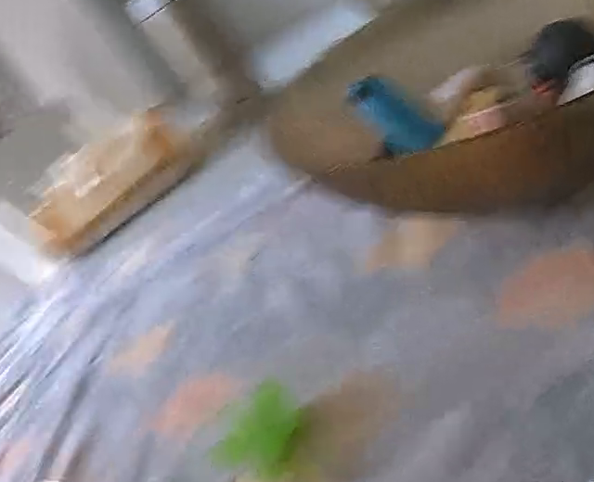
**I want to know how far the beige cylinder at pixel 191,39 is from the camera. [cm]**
Depth: 59.8 cm.

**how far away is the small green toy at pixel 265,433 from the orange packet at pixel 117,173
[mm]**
Around 449 mm, point to point.

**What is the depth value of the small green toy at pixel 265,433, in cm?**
Somewhere near 22.3 cm.

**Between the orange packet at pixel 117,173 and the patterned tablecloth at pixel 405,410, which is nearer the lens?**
That would be the patterned tablecloth.

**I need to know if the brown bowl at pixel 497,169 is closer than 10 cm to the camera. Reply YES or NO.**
NO

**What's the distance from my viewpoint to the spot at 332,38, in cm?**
Approximately 77.9 cm.

